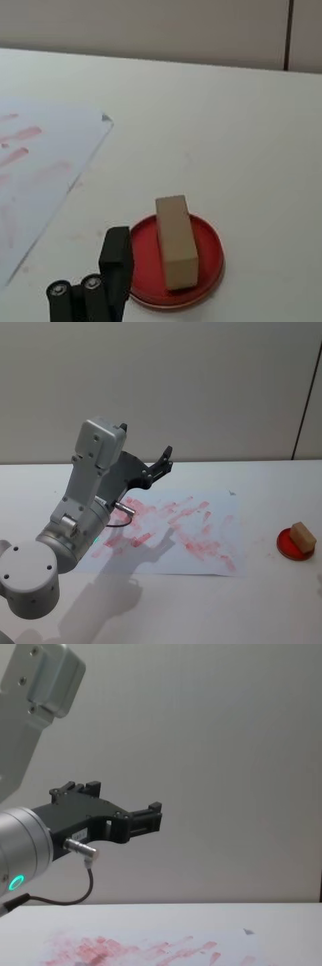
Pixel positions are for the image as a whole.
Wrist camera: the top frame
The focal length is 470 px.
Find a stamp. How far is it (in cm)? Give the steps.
Position in the image: (176, 239)
Opposite edges: (170, 196), (185, 287)
Size in the image = √((185 − 170)² + (287 − 196)²) = 92 px
Physical size ≈ 5.3 cm
Distance = focal length × physical size ÷ size in the image = 470 × 5.3 ÷ 92 = 27.1 cm
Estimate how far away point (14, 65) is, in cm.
48.9
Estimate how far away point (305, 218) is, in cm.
33.1
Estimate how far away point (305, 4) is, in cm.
44.4
